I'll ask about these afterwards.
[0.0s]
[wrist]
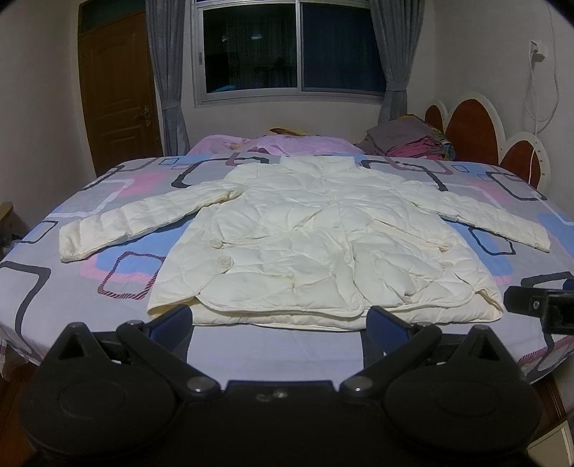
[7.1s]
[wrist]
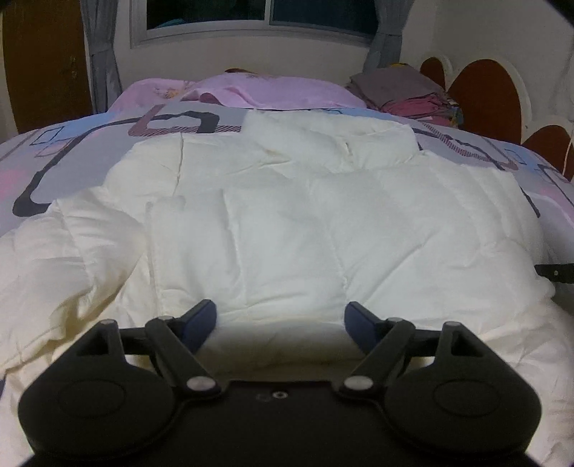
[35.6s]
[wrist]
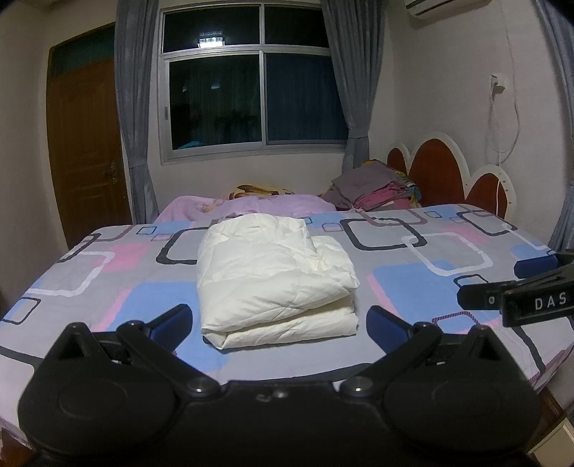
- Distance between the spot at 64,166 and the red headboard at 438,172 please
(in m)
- 3.03 m
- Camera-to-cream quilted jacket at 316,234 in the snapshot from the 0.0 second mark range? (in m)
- 0.45 m
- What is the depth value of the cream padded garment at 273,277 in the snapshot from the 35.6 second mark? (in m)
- 0.40 m
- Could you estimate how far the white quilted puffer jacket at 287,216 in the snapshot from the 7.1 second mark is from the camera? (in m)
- 0.18 m
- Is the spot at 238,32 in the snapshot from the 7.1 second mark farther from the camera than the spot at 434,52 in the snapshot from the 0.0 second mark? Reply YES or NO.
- NO
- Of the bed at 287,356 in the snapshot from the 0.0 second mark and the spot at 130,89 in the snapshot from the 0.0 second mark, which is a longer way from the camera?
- The spot at 130,89 in the snapshot from the 0.0 second mark
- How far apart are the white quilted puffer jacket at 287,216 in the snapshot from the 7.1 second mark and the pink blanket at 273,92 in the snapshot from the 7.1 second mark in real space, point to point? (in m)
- 0.50 m
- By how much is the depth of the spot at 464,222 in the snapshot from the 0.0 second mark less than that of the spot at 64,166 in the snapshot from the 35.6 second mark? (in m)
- 1.20 m
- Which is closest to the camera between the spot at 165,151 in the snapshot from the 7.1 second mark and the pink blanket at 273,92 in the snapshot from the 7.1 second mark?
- The spot at 165,151 in the snapshot from the 7.1 second mark
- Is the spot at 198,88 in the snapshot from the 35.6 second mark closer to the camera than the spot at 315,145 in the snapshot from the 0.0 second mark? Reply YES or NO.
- NO
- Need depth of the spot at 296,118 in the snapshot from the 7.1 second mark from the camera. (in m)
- 0.29 m
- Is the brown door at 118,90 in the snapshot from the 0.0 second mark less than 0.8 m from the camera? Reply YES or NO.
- NO
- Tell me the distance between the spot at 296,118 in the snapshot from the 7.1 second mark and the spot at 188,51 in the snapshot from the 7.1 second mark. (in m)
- 1.53 m
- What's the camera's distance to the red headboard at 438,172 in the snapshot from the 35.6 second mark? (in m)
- 1.58 m
